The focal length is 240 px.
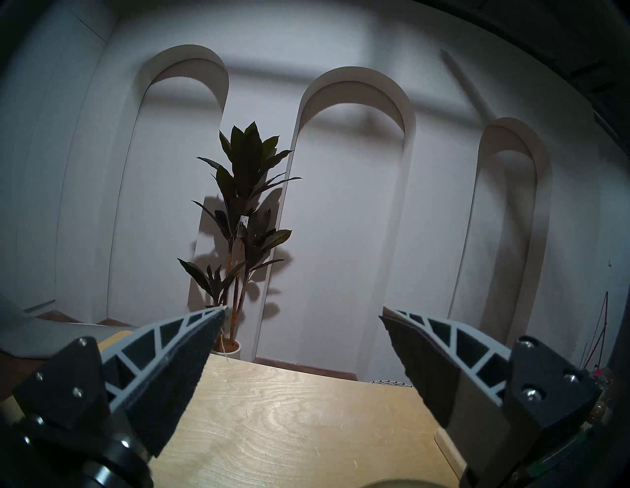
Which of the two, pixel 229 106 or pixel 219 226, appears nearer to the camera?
pixel 219 226

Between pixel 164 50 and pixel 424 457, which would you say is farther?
pixel 164 50

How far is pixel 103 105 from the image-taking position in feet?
4.814

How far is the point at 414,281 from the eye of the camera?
1.587 meters

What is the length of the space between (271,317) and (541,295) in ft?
7.102

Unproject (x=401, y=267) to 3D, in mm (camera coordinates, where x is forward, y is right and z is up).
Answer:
(1581, 613, -171)

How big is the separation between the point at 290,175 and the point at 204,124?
29.73 inches

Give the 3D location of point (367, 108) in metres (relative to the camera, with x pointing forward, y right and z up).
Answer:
(1.717, 0.430, 1.000)

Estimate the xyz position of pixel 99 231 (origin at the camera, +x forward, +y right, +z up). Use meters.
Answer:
(1.561, -1.558, 0.079)

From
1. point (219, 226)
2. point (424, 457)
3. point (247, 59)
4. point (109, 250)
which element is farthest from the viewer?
point (109, 250)

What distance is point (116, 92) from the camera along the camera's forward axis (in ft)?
4.808

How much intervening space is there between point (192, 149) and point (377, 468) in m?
1.983

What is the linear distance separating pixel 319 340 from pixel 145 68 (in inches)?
96.83

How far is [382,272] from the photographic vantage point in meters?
1.691

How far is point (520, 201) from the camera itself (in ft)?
5.822

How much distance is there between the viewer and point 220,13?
1.461 metres

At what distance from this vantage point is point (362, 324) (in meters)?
1.780

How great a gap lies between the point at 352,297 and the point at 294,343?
22.28 inches

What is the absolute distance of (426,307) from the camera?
5.244 feet

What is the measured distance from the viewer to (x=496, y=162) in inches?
69.18

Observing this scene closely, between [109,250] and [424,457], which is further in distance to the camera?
[109,250]

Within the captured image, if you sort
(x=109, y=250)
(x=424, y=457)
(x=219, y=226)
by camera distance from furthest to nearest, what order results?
(x=109, y=250) → (x=219, y=226) → (x=424, y=457)

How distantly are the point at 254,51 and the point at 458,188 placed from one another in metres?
1.700
